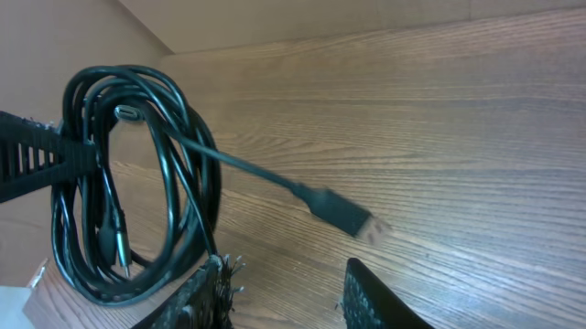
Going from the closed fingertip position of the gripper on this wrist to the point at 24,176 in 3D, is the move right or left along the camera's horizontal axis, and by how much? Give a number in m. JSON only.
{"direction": "left", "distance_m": 0.143}

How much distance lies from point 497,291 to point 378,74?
0.38m

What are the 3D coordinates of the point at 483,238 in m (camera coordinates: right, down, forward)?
(0.236, 0.093, 0.359)

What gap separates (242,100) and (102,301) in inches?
22.48

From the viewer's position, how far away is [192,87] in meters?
0.81

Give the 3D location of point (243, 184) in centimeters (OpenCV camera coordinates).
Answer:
(-9.2, 4.1, 57.7)

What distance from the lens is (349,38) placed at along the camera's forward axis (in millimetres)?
610

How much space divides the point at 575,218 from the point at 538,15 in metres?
0.31

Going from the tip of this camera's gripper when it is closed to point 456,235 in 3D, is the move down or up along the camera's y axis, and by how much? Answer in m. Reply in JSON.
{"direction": "down", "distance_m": 0.057}

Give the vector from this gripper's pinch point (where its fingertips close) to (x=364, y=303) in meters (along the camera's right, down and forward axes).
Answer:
(0.018, -0.001, -0.024)

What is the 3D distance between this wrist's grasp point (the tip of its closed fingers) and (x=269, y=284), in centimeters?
40.2

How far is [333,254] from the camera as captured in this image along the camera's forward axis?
17.21 inches

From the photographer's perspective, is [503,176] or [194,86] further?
[194,86]

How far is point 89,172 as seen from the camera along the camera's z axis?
0.18 m

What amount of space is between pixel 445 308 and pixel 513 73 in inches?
13.45

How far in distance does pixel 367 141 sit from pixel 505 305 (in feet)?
0.91

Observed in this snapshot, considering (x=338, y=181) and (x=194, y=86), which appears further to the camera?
(x=194, y=86)

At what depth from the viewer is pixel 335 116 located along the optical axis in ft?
1.78

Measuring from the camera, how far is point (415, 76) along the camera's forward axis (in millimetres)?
499

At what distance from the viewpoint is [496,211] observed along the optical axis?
1.194ft

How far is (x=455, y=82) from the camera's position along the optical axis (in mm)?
461

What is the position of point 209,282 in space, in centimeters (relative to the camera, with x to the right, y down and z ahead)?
(-2.0, 3.0, 7.3)

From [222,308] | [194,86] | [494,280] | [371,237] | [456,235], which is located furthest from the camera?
[194,86]

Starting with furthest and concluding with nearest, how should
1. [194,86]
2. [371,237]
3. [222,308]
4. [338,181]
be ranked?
1. [194,86]
2. [338,181]
3. [371,237]
4. [222,308]

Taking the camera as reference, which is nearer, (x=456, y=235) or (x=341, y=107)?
(x=456, y=235)

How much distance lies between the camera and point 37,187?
0.16 m

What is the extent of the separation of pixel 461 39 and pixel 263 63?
413 millimetres
